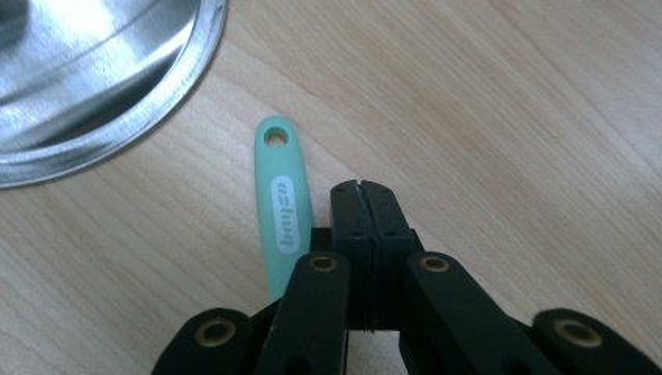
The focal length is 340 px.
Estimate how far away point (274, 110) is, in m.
0.123
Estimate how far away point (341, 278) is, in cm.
6.5
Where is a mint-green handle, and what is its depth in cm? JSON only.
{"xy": [281, 183], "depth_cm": 10.9}
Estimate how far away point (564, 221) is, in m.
0.127
